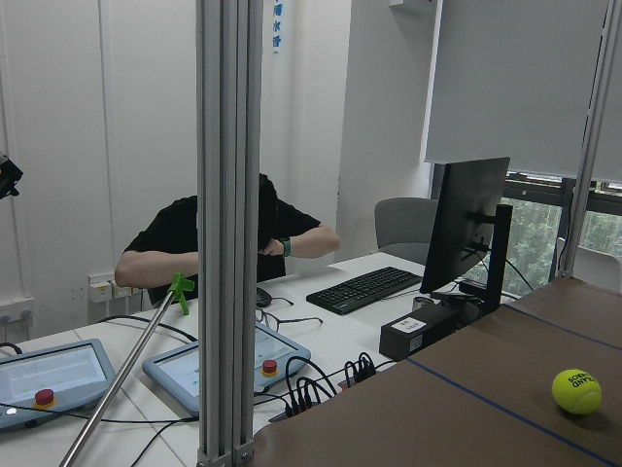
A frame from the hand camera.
1. Guess how far the surface at column 459, row 184 is from the lens.
(1) 1.05 metres (2) 0.69 metres
1
2. Give the depth of the surface at column 258, row 26 relative to the camera.
(1) 0.13 metres (2) 0.07 metres (3) 0.46 metres (4) 0.25 metres
3
3. Tell me: the surface at column 548, row 115 or the surface at column 259, row 405, which is nearer the camera?
(1) the surface at column 548, row 115 (2) the surface at column 259, row 405
2
4. What's the camera depth reading for the surface at column 386, row 247?
(1) 2.34 metres (2) 4.97 metres
1
5. Camera-wise, the surface at column 387, row 163 or the surface at column 333, row 100, which is closer?
(1) the surface at column 333, row 100 (2) the surface at column 387, row 163
1
6. Work out how far the surface at column 258, row 26 is from the surface at column 386, row 247.
(1) 1.94 metres (2) 3.08 metres
1
7. Straight-line distance, the surface at column 259, row 405 to the surface at column 459, row 184?
(1) 0.40 metres (2) 0.65 metres
2
8. From the surface at column 387, row 163, how far is the surface at column 333, row 100?
(1) 1.18 metres (2) 5.16 metres (3) 2.47 metres (4) 0.57 metres
4
